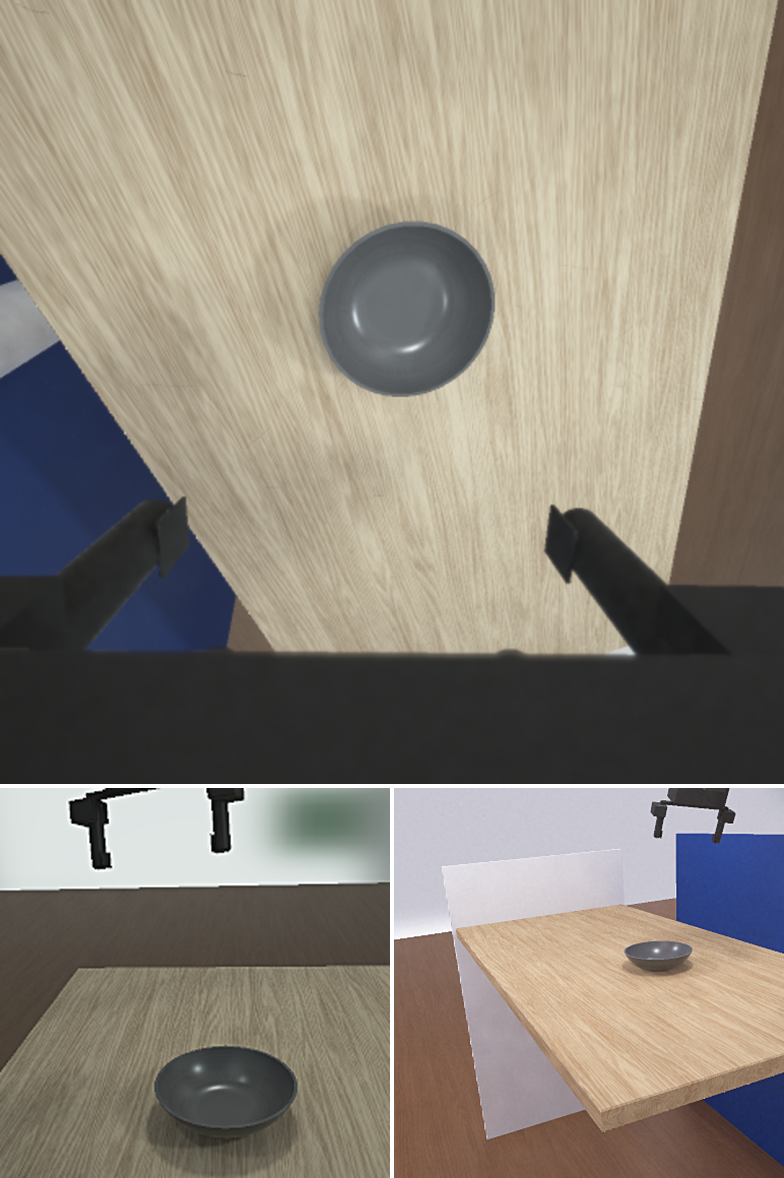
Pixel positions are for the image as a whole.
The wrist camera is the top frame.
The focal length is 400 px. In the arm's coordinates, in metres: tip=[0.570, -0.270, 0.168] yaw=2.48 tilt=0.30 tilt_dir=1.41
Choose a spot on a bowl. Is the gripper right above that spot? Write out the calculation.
Bowl: at (407, 309)
Where the gripper would land: (333, 306)
Error right in the picture ≈ 0.065 m
Error up in the picture ≈ -0.008 m
Picture right, in the arm's axes = (cos(yaw), sin(yaw)) = (cos(2.48), sin(2.48)) = (-0.789, 0.614)
Picture up, in the arm's axes = (-sin(yaw), cos(yaw)) = (-0.614, -0.789)
Move = error right × picture right + error up × picture up = 0.065 × (-0.789, 0.614) + (-0.008) × (-0.614, -0.789) = (-0.046, 0.046) m
Goal = tip + move = (0.570, -0.270) + (-0.046, 0.046) = (0.524, -0.224) m
Distance to move = √((-0.046)² + 0.046²) = 0.065 m
Lined up (within 0.02 m)? 0.065 ≥ 0.02, so no
